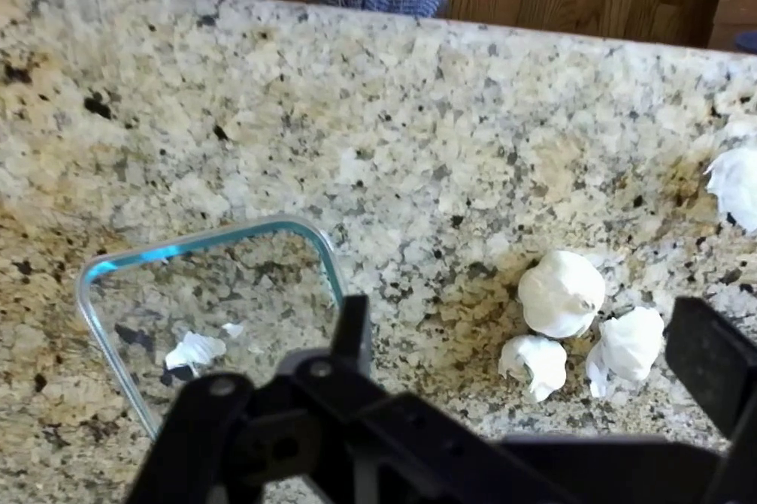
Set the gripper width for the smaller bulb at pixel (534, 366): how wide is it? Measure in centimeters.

~5.3 cm.

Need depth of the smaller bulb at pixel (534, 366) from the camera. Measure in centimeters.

~39.3 cm.

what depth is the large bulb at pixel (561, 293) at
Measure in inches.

~14.4 in.

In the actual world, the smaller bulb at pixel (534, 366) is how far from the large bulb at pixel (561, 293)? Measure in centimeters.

~6.1 cm.

